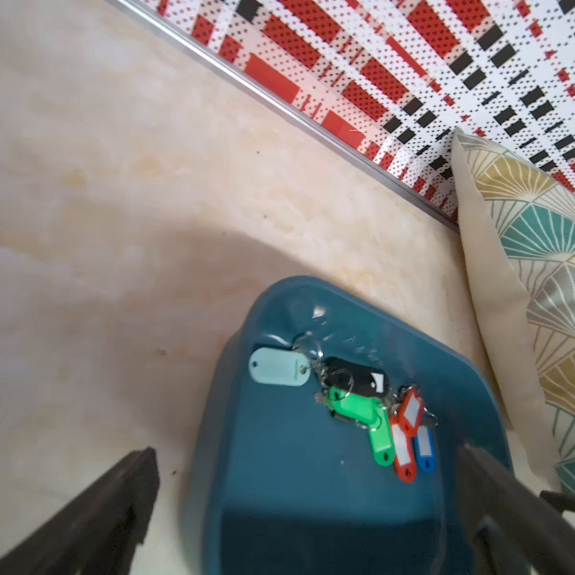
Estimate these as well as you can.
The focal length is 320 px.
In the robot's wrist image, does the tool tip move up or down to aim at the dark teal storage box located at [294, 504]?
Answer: Down.
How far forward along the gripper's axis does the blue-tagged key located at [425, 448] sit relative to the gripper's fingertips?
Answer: Approximately 13.1 cm.
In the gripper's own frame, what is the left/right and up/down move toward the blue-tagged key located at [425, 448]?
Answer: Right by 10.7 cm, down by 16.2 cm.
